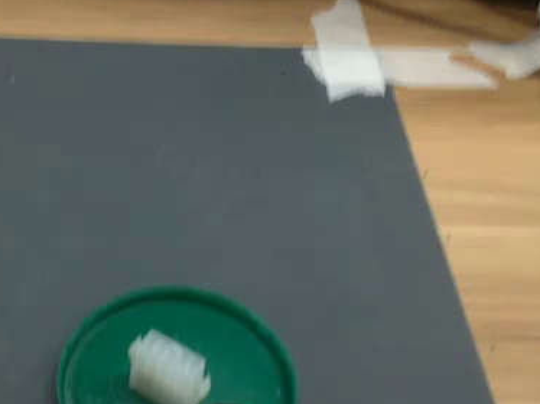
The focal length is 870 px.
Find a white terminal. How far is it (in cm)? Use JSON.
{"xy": [166, 371], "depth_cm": 30.7}
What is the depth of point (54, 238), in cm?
37.3
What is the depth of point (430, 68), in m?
0.457
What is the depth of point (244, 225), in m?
0.380
